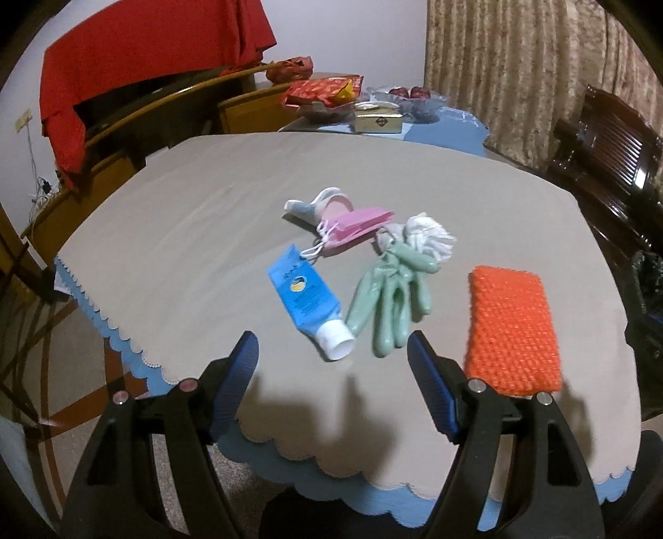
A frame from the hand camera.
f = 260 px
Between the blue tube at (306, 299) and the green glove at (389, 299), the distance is 7.9 centimeters.
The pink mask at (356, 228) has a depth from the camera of 29.0 centimeters.
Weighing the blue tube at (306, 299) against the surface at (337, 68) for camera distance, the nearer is the blue tube at (306, 299).
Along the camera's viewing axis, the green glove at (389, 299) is 22.9 centimeters out.
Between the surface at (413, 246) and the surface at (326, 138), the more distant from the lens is the surface at (326, 138).
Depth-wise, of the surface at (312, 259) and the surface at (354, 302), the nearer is the surface at (354, 302).
